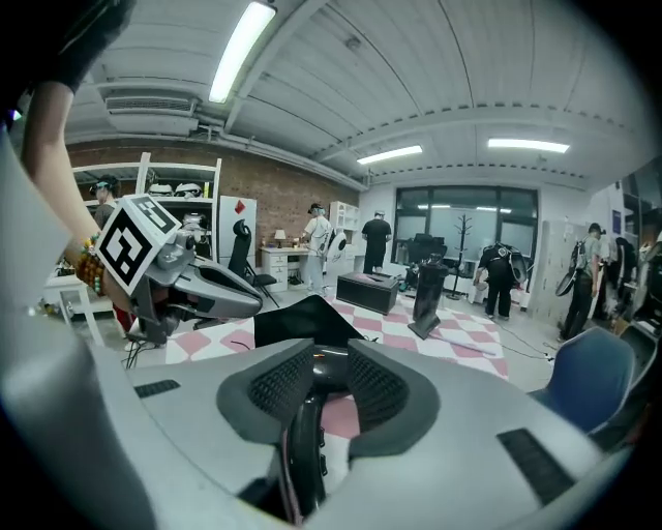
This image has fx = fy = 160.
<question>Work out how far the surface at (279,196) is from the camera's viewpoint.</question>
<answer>295.7 centimeters</answer>
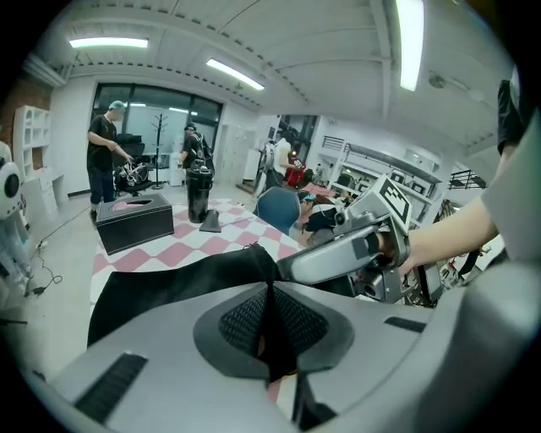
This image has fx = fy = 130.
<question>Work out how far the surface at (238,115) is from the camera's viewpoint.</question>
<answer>319.7 centimeters</answer>
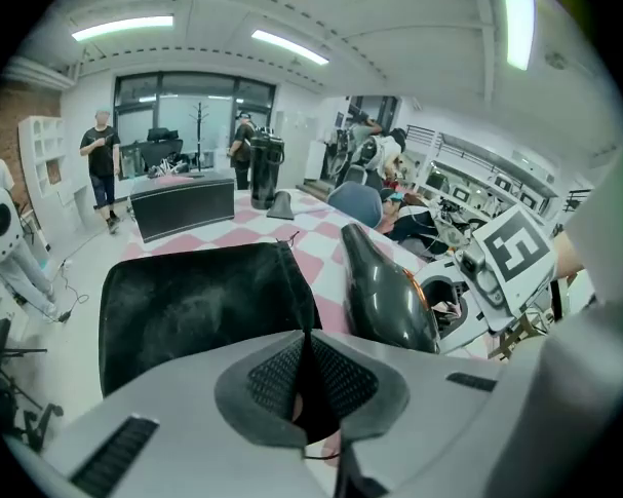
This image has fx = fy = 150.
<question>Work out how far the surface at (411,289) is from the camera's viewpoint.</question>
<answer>12.9 centimeters</answer>
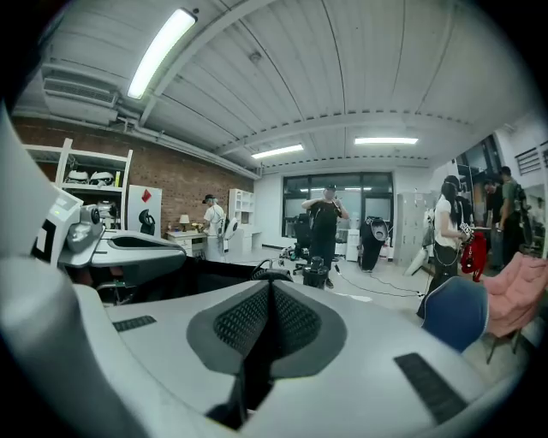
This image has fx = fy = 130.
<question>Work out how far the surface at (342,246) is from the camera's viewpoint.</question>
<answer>326.8 centimeters</answer>
